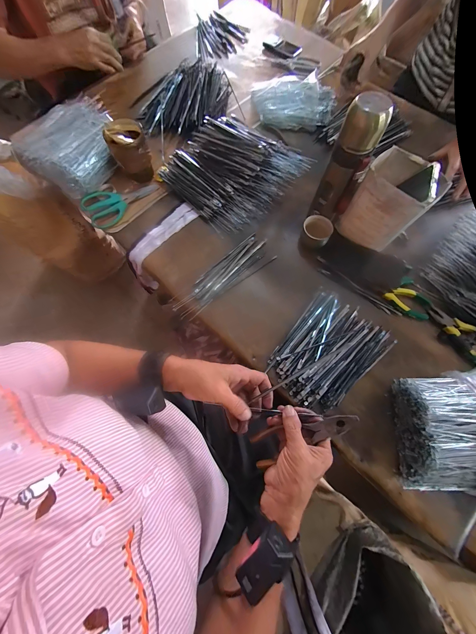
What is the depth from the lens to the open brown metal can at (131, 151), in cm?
56.3
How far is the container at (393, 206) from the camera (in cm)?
46.2
